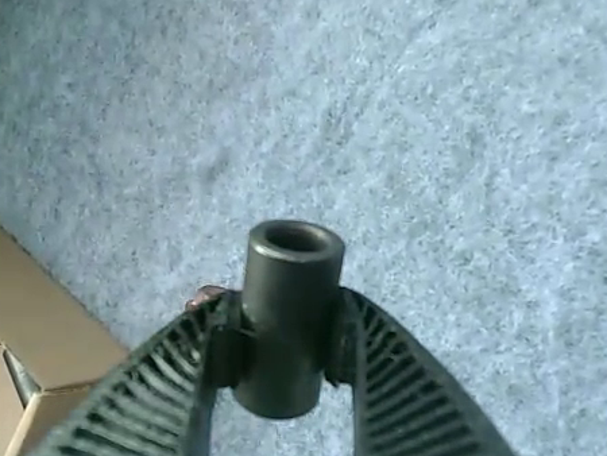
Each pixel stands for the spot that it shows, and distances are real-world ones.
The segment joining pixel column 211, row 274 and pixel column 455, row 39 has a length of 12 cm.
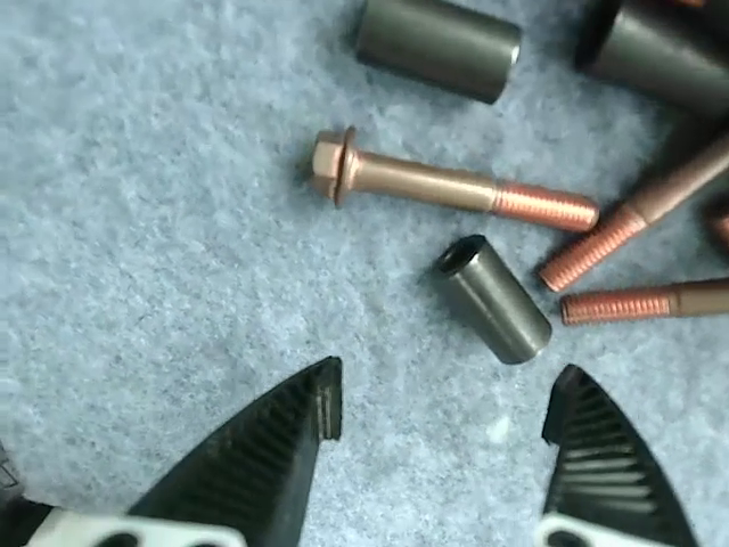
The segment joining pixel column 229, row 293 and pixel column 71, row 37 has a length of 8 cm.
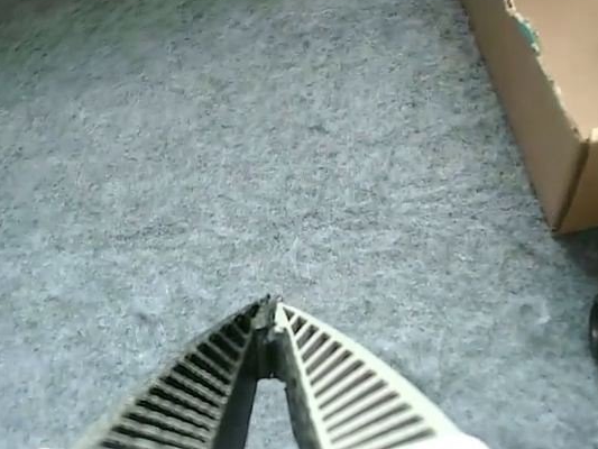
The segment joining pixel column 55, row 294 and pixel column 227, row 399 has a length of 15 cm.
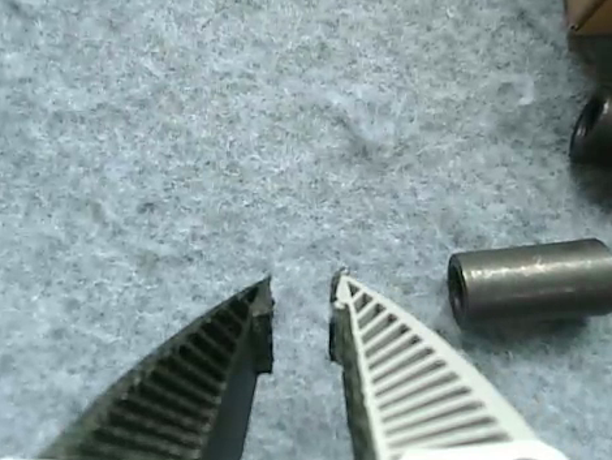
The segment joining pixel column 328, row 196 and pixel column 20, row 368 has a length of 9 cm.
